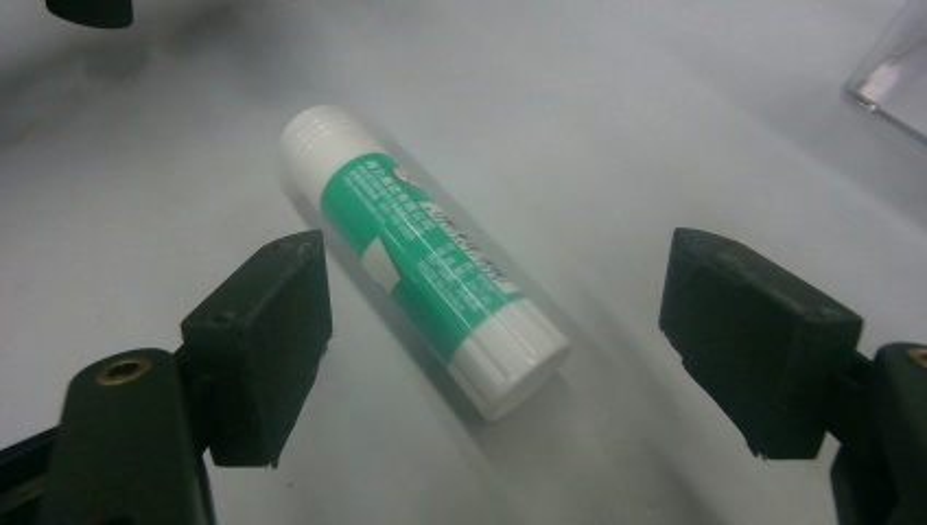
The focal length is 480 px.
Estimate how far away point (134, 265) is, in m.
0.14
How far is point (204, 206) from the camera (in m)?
0.15
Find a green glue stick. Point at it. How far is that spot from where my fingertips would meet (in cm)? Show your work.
Where the fingertips would meet: pixel (500, 298), depth ≈ 11.2 cm
Green glue stick: pixel (499, 346), depth ≈ 9.7 cm
Ahead = object depth - fingertip depth = 9.7 - 11.2 = -1.5 cm
Right of the fingertips ≈ -0.1 cm
Down from the fingertips ≈ 0.9 cm
Distance = sqrt(ahead^2 + right^2 + down^2) = sqrt((-1.5)^2 + (-0.1)^2 + 0.9^2) = 1.8 cm
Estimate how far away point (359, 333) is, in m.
0.13
